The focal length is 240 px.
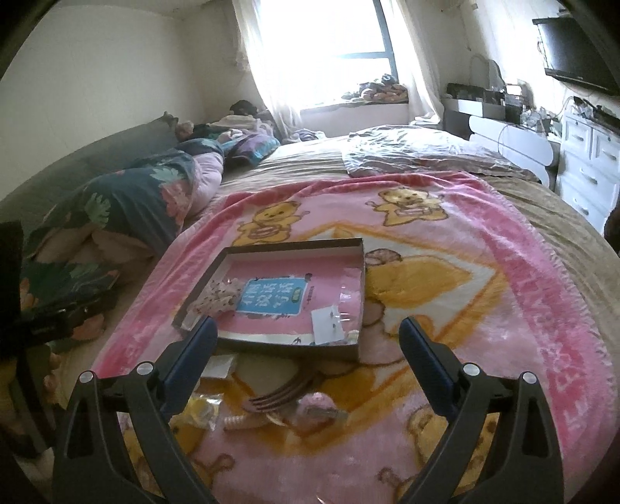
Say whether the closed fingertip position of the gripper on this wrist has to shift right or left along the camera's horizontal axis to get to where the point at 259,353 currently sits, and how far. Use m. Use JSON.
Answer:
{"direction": "left", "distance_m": 0.068}

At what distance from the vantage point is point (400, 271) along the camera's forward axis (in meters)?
0.39

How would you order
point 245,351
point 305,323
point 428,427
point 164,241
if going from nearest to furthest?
point 428,427 → point 245,351 → point 305,323 → point 164,241

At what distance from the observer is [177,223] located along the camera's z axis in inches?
24.74

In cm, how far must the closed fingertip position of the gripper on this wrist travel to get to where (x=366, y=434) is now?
17.7

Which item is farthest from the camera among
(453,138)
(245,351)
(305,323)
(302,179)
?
(453,138)

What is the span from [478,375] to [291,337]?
0.29m

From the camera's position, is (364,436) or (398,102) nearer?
(364,436)

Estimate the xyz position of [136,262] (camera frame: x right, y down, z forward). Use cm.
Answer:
(-53.0, 2.3, 59.9)

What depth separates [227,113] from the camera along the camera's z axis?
2.39 metres

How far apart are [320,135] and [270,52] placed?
1.25m

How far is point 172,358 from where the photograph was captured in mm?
77

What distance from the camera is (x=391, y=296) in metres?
0.35

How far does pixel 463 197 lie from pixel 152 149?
2026 millimetres

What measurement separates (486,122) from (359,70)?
1814 millimetres

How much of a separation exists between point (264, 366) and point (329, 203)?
0.49m

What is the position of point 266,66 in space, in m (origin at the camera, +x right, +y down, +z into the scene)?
(-0.474, -2.150, 2.054)

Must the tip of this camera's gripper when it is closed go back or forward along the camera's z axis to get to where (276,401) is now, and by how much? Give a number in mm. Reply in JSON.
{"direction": "forward", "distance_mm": 107}

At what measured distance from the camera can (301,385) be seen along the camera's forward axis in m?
0.26

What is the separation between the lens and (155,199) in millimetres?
562

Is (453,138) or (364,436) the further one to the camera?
(453,138)

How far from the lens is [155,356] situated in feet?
1.10

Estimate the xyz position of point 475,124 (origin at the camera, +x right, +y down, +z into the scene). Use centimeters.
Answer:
(157.0, -121.8, 155.5)

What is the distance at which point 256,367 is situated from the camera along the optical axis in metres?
0.30

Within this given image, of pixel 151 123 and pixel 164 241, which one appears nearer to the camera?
pixel 164 241

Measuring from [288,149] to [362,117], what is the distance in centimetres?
147.5

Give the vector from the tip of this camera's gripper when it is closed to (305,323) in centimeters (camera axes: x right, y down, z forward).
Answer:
(-0.4, 6.6, 21.7)
